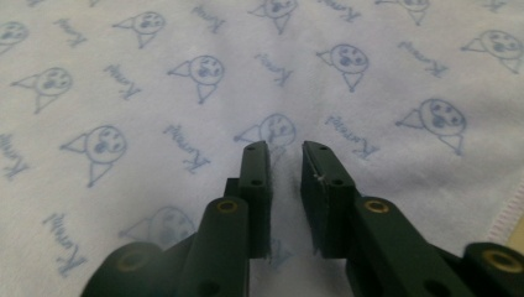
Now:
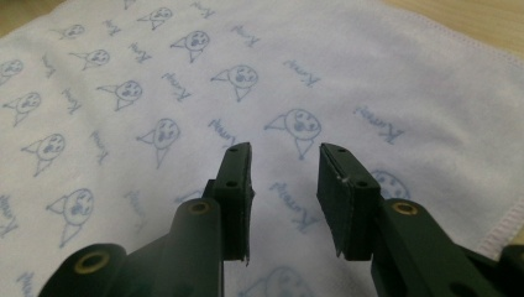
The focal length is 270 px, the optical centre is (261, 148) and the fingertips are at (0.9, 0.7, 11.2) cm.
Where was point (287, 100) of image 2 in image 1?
[259, 105]
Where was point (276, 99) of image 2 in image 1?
[246, 103]
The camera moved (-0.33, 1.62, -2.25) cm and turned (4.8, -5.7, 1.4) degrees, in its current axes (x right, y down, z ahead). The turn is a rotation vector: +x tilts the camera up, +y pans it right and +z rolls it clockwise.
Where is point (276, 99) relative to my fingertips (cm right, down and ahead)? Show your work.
Match in image 1: (246, 103)
Lens distortion: small
Without the rotation = (246, 103) rotated by (-4.8, 5.7, -1.4) degrees = (272, 126)
Shift in y = 126 - 99 = 27 px
Pixels from centre = 126 - 148 = -22 px
Depth = (focal length · move down - pixels from centre · move ahead) / shift = (270 · 1.62 - (-22) · (-2.25)) / 27 = (437.4 - 49.5) / 27 = 387.9 / 27 = 14.4 cm
Right of the camera = (x - centre x) · depth / focal length = (276 - 261) · 14.4 / 270 = 0.8 cm
Down from the camera = (y - centre y) · depth / focal length = (99 - 148) · 14.4 / 270 = -2.6 cm
Offset = (right, down, depth) - fingertips = (0.8, -2.6, 14.4) - (0.9, 0.7, 11.2) = (-0.1, -3.3, 3.2) cm
Would the fingertips close on that exact spot? no
